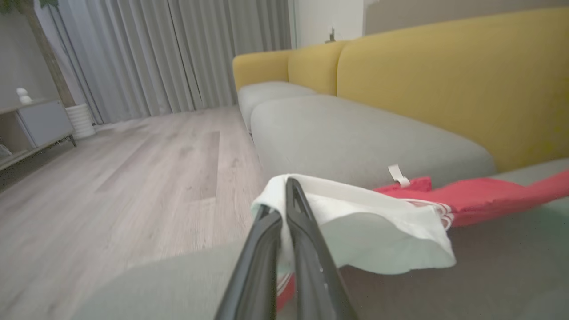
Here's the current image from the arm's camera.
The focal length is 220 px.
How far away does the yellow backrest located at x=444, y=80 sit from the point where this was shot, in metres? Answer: around 0.719 m
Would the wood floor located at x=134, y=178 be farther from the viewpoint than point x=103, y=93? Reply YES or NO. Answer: NO
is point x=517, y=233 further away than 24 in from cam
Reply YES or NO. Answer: NO
